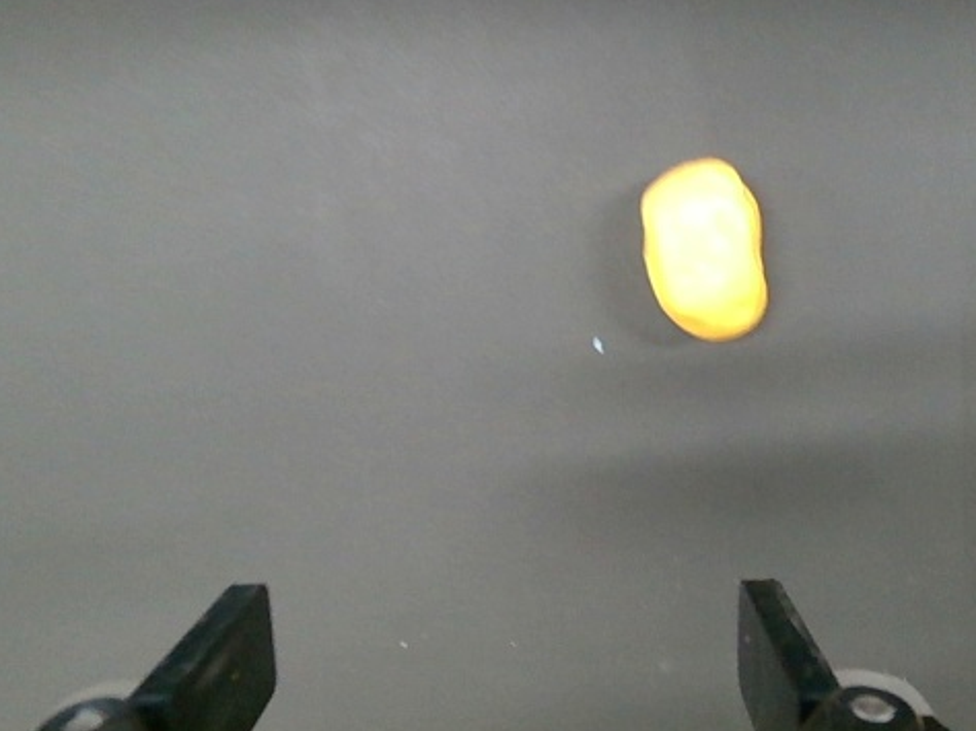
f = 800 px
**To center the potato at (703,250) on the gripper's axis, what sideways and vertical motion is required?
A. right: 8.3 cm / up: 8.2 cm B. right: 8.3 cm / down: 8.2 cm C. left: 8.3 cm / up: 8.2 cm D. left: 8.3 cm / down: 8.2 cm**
A

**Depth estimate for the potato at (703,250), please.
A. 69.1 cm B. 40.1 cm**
B

